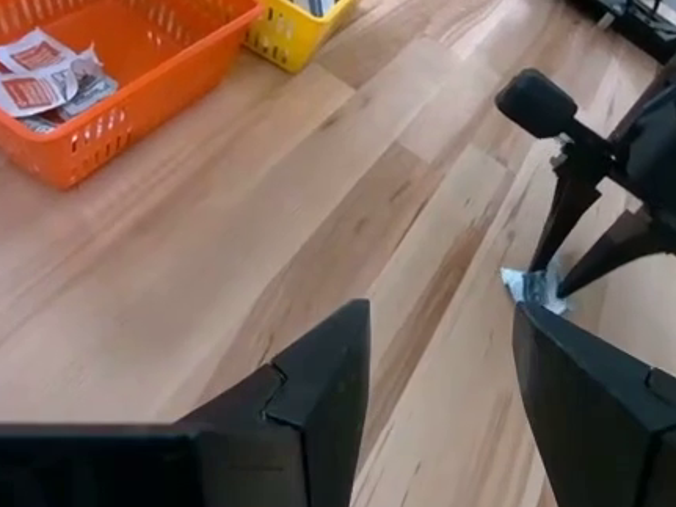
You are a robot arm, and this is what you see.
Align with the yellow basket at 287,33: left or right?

left

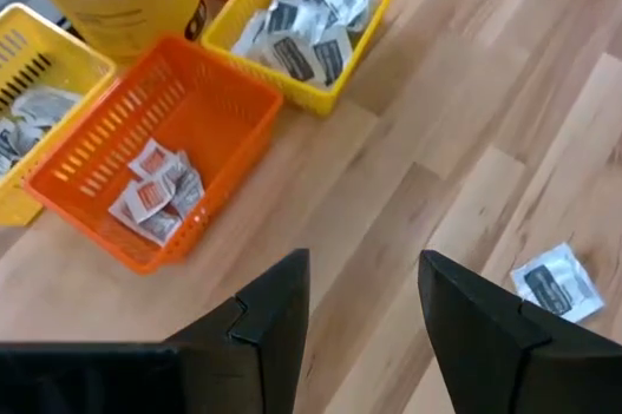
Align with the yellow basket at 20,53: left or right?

left

